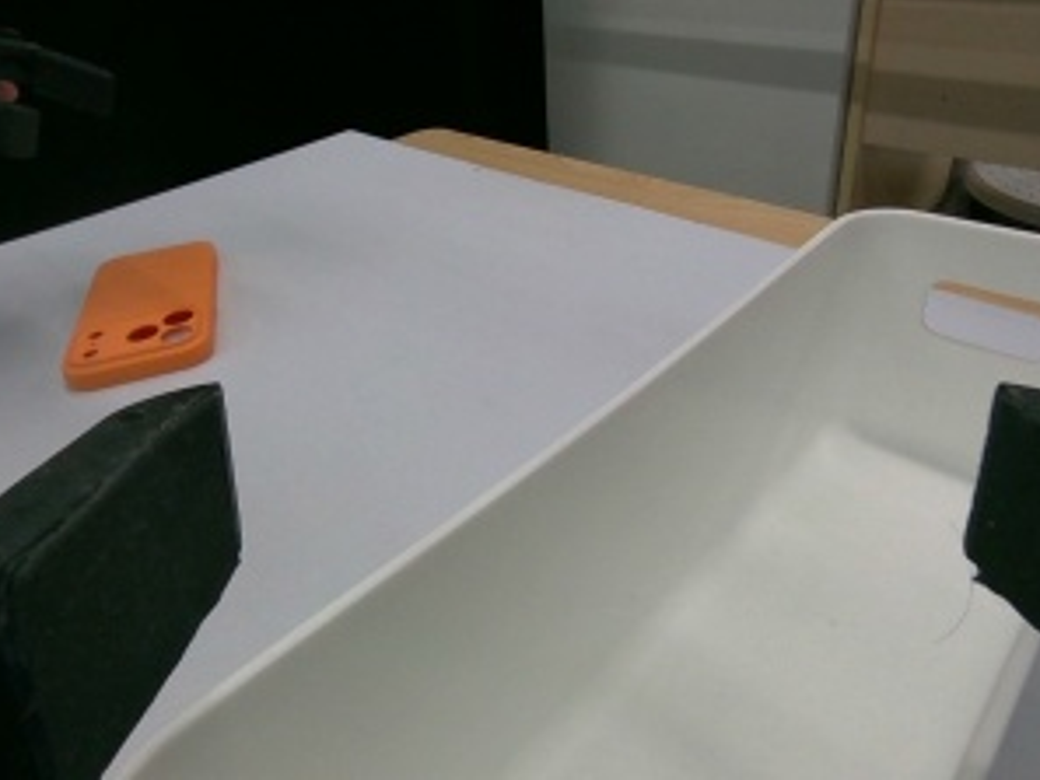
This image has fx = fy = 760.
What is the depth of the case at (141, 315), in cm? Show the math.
Actual span ~ 7.6 cm
Endpoints: (76, 329), (216, 301)
Span in pixels = sqrt((216 - 76)**2 + (329 - 301)**2) = 143 px
Distance = focal length * actual span / span in pixels = 760 * 7.6 / 143 = 40.4 cm
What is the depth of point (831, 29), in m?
1.38
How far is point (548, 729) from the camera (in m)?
0.20
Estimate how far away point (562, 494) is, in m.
0.18
